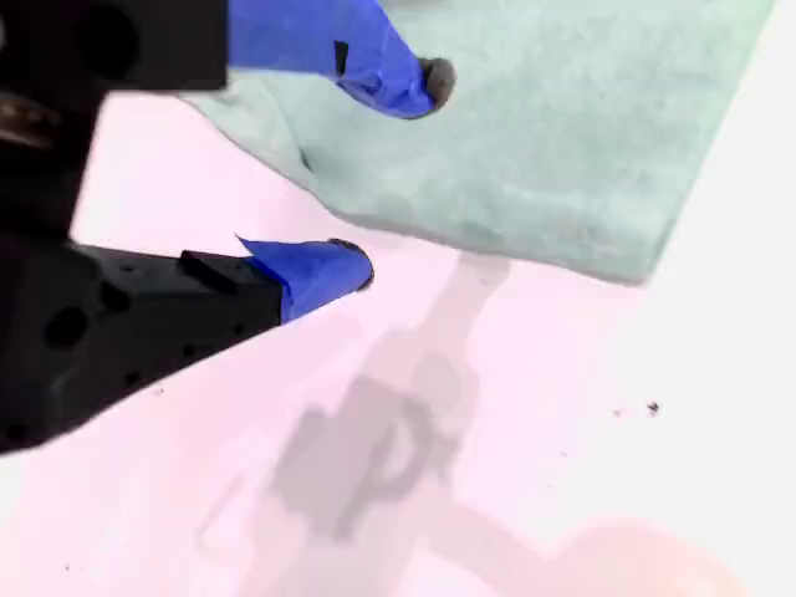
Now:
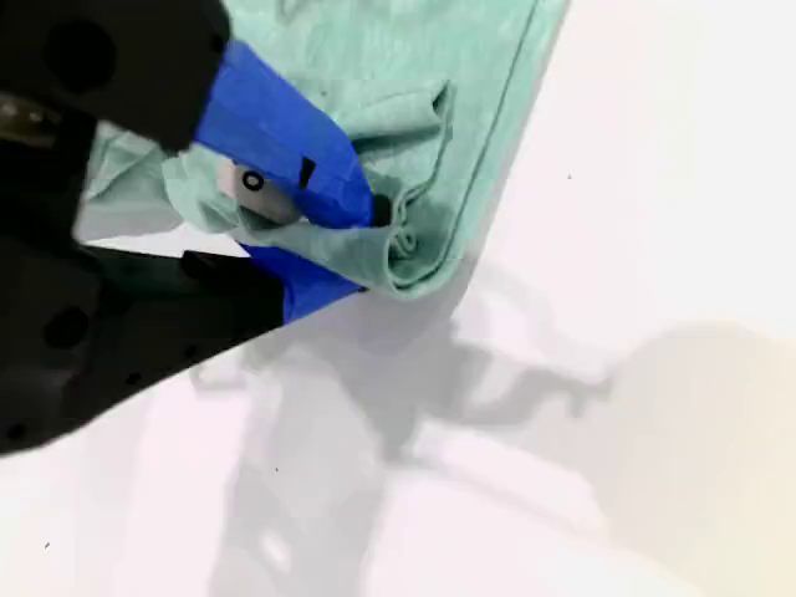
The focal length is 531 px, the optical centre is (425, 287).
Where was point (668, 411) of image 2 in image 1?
out of view
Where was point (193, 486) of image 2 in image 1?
[322, 373]
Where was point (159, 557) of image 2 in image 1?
[249, 452]
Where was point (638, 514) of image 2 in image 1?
out of view
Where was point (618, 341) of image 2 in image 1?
out of view
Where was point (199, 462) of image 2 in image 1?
[338, 348]
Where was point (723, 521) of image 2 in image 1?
out of view
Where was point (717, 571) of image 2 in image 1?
out of view
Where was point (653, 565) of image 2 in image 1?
out of view
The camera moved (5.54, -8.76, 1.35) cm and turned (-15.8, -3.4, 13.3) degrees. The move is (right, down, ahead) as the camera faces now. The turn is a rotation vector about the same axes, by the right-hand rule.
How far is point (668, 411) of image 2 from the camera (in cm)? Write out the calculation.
In image 1: out of view, so can't triangulate
Depth by eye ≈ 10.1 cm
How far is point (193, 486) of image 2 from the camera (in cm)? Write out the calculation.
In image 1: (322, 373)
Lens distortion: too large to triangulate
Depth by eye ≈ 18.5 cm
